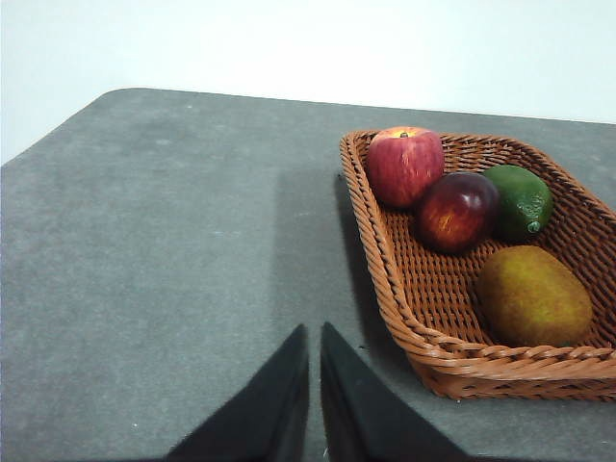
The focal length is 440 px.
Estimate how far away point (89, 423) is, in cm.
21.8
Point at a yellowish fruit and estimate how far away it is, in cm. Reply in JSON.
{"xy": [534, 295], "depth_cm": 25.2}
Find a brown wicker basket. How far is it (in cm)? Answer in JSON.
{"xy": [380, 252], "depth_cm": 26.2}
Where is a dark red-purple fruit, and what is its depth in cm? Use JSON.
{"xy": [457, 211], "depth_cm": 32.4}
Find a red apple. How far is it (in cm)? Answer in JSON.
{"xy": [404, 166], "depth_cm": 36.8}
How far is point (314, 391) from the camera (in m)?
0.241
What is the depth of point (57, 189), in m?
0.407
